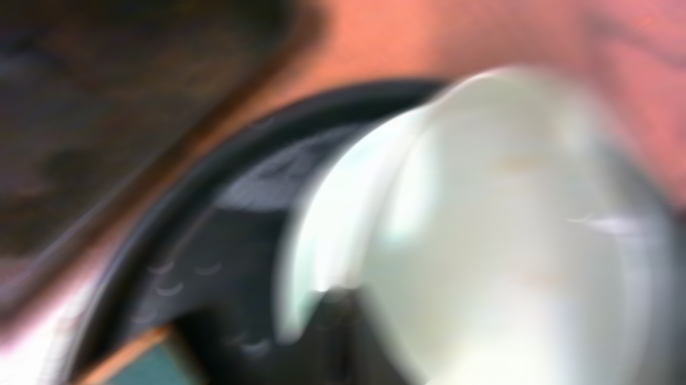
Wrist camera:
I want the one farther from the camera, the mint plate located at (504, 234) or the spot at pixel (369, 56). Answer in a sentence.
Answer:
Measured from the camera, the farther of the mint plate located at (504, 234) and the spot at pixel (369, 56) is the spot at pixel (369, 56).
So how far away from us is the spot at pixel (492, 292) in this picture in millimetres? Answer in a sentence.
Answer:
The spot at pixel (492, 292) is at a depth of 119 millimetres.
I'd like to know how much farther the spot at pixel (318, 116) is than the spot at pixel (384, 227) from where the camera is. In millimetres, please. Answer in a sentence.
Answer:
Taking the spot at pixel (384, 227) as the reference, the spot at pixel (318, 116) is farther away by 68 millimetres.
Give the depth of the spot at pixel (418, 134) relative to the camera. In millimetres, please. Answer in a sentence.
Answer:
The range from the camera to the spot at pixel (418, 134) is 112 millimetres.
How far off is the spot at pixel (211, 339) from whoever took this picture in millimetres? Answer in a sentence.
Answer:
The distance from the camera to the spot at pixel (211, 339) is 177 millimetres.
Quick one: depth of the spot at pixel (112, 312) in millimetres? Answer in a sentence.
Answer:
From the lens, the spot at pixel (112, 312) is about 163 millimetres away.
